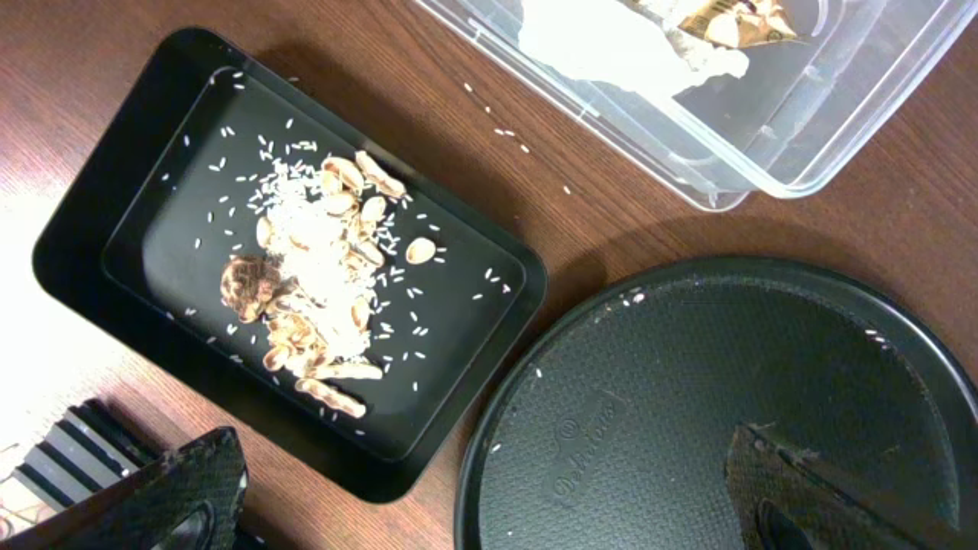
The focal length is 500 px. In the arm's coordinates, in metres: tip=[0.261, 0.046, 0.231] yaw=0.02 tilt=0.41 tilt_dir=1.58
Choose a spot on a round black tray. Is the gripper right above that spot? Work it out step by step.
Round black tray: at (725, 342)
Where the gripper would land: (486, 311)
Error right in the image: about 0.163 m
Error up in the image: about -0.019 m
Image right, in the arm's axes = (cos(yaw), sin(yaw)) = (cos(0.02), sin(0.02)) = (1.000, 0.020)
Image up, in the arm's axes = (-sin(yaw), cos(yaw)) = (-0.020, 1.000)
Move = error right * image right + error up * image up = 0.163 * (1.000, 0.020) + (-0.019) * (-0.020, 1.000) = (0.163, -0.016) m
Target = tip + move = (0.261, 0.046) + (0.163, -0.016) = (0.424, 0.030) m
Length of the move = sqrt(0.163^2 + (-0.016)^2) = 0.164 m
Lined up (within 0.02 m)? 0.164 >= 0.02, so no
